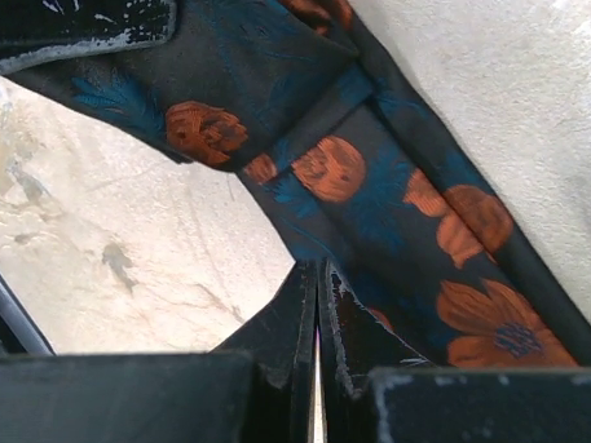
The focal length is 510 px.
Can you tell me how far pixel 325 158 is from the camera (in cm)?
15.3

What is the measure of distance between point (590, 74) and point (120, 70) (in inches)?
4.75

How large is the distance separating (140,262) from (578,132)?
6.74 inches

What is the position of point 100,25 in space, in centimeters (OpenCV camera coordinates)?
(-4.1, -4.2, 10.8)

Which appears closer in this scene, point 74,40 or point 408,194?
point 74,40

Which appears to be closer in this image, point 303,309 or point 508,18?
point 303,309

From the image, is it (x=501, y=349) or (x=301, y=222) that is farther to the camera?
(x=301, y=222)

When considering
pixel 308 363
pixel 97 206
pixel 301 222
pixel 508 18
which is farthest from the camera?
pixel 97 206

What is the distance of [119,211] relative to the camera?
0.712 feet

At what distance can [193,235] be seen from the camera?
20.3cm

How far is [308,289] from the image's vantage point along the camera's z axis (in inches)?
4.68

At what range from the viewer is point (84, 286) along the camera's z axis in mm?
238

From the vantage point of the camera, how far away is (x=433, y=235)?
0.480 feet

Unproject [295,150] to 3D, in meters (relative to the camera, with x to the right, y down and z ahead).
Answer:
(0.000, -0.022, 0.154)

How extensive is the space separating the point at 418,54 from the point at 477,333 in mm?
84

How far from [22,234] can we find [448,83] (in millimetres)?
208

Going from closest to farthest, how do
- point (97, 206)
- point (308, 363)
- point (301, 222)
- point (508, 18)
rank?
point (308, 363) → point (508, 18) → point (301, 222) → point (97, 206)

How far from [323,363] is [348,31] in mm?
98

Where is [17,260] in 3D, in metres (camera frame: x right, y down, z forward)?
(-0.136, 0.019, 0.255)

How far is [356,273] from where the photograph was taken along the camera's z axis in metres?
0.160

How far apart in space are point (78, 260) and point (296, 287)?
151 millimetres

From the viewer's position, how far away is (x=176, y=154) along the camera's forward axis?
0.144 meters

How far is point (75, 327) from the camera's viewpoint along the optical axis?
0.247 metres
